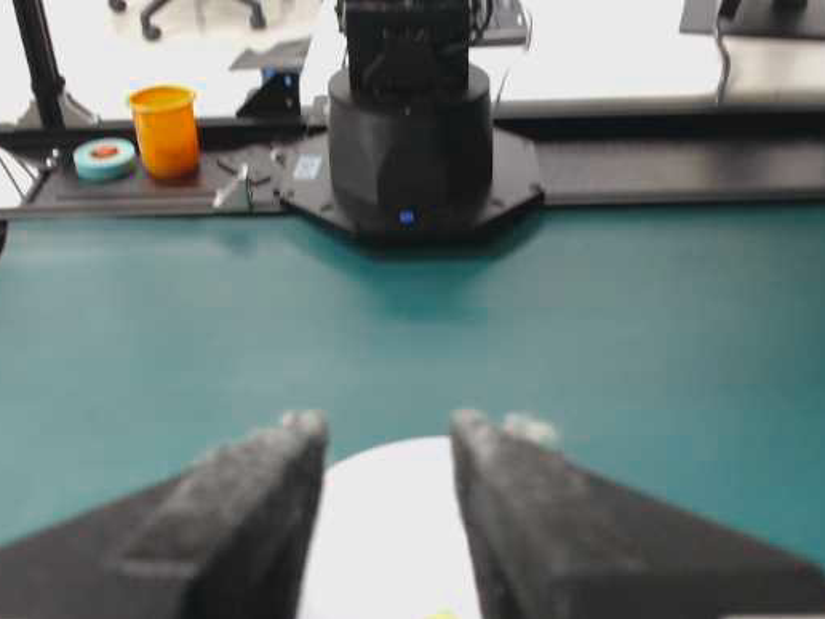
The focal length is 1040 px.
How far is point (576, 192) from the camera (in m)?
0.836
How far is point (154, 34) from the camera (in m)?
3.159
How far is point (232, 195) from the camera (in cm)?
78.9
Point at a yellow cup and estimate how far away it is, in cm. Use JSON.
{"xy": [163, 107], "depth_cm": 84.9}
